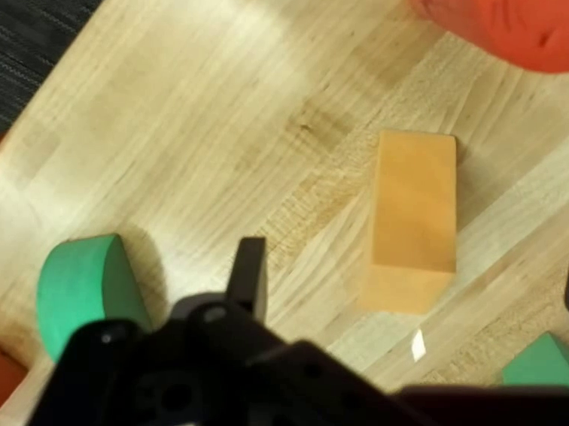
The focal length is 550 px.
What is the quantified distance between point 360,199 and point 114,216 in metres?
0.134

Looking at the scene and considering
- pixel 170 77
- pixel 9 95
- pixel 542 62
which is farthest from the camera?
pixel 9 95

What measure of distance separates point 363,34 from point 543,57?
6.28 inches

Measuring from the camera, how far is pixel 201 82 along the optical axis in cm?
27.5

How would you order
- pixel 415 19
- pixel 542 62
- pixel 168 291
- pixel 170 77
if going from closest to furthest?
pixel 542 62, pixel 415 19, pixel 170 77, pixel 168 291

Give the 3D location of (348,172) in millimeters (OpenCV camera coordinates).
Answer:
(33, -21, 284)

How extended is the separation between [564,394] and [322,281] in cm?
21.8

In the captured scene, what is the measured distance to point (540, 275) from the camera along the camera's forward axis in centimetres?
29.3

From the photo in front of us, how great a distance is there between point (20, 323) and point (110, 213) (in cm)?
9.5

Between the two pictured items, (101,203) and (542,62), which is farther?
(101,203)

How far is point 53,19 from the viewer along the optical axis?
48.04 inches

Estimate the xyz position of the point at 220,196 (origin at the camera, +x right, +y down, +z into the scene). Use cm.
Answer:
(-3.4, -0.9, 29.6)

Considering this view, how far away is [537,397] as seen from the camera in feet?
0.300

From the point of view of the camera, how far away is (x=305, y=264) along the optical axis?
306mm

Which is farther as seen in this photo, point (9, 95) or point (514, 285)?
point (9, 95)

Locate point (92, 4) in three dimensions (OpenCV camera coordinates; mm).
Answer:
(-411, -448, 1201)

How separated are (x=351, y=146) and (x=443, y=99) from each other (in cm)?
5.1

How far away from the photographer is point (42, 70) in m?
1.266

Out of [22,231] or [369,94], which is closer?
[369,94]

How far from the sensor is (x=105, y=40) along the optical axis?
27.3cm

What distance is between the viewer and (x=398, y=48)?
25.9 centimetres

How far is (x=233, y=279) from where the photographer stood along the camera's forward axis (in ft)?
0.432

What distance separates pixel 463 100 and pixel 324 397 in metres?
0.215
